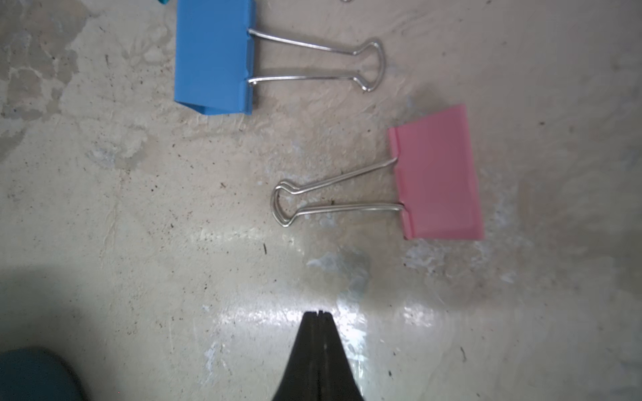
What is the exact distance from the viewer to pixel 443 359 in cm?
11.7

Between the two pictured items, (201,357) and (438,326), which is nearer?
(438,326)

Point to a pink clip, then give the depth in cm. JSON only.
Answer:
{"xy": [437, 174], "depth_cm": 9.9}

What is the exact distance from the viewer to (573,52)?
0.327ft

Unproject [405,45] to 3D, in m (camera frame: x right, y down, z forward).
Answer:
(0.043, -0.070, 0.110)

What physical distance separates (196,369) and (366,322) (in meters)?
0.11

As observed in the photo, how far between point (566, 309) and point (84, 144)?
281 millimetres

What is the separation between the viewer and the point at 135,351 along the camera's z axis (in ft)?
0.48

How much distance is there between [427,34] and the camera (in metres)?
0.11

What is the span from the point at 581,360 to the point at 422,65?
0.15 meters

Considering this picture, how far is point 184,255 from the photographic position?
0.14 metres

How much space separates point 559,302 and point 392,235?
0.08 metres

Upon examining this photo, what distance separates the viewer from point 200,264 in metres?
0.14

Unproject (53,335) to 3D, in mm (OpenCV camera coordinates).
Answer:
(-185, 89, 157)

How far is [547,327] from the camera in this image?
0.357 ft

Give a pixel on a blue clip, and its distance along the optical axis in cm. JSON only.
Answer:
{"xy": [213, 55], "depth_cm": 10.6}

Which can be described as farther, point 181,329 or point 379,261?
point 181,329

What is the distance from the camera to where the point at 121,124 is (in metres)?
0.14
